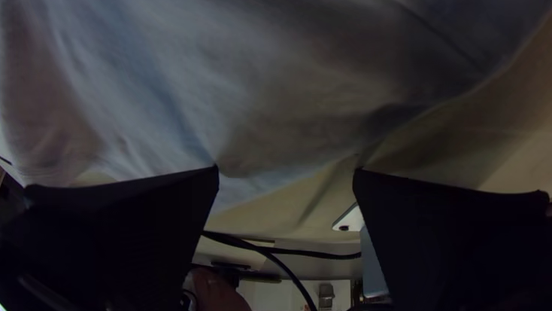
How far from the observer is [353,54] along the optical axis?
5.9 centimetres

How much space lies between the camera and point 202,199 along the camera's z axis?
9.9cm

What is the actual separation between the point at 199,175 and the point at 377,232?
2.78 inches

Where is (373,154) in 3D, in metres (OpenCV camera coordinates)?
(0.040, 0.001, 0.101)

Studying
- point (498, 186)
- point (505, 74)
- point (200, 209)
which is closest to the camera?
point (505, 74)

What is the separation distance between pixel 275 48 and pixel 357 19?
0.069 feet

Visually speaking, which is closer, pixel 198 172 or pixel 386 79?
pixel 386 79

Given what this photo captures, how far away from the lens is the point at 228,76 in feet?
0.225

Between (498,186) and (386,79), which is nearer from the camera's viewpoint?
(386,79)

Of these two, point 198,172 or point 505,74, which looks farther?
point 198,172

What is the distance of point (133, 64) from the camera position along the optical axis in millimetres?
66

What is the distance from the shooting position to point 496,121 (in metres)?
0.080

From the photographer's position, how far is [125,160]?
0.121 metres

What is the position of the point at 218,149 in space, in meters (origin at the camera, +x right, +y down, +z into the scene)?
(-0.023, -0.002, 0.101)

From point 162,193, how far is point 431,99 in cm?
8.8

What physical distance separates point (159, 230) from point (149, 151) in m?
0.051

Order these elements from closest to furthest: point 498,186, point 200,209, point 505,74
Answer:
point 505,74, point 200,209, point 498,186

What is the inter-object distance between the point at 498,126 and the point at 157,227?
0.450 feet

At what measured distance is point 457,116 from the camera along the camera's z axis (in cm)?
7.9

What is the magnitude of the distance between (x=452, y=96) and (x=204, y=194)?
3.84 inches

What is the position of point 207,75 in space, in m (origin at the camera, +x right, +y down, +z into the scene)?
(-0.020, -0.022, 0.069)

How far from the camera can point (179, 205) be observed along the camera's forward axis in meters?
0.082

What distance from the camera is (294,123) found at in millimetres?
84
